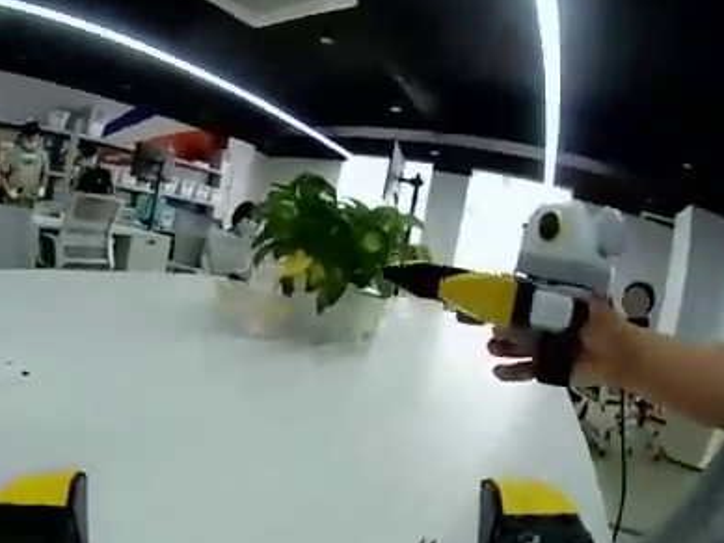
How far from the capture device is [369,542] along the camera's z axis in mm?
232

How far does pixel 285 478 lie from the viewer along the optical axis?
28.7cm

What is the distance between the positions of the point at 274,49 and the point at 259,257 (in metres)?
3.546

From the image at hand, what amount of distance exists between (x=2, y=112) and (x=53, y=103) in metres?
0.760

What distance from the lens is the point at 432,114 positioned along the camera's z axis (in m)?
4.497

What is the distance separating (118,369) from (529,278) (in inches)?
17.46

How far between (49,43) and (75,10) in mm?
1208

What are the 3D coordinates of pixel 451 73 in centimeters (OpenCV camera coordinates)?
(92.9, -189.8, 340.0)

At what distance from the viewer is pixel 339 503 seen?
0.274 m

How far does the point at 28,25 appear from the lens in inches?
97.94

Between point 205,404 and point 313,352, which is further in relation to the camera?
point 313,352

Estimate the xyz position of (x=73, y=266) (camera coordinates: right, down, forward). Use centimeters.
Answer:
(-198.4, -6.6, 220.3)

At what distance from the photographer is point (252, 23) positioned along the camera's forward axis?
2.657 metres

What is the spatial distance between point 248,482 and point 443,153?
572.8 centimetres

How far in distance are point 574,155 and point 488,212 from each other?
58.10 inches

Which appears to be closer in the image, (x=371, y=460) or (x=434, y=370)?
(x=371, y=460)

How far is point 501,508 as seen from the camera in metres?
0.087

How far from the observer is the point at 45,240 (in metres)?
2.102

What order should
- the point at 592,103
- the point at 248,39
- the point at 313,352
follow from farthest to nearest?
the point at 248,39
the point at 592,103
the point at 313,352

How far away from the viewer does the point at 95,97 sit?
14.038 ft

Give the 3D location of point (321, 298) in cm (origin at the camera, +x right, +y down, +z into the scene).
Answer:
(-7.5, 4.9, 71.8)

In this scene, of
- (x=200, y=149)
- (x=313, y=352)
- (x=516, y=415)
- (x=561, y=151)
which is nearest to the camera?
(x=516, y=415)

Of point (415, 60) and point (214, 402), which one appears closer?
point (214, 402)
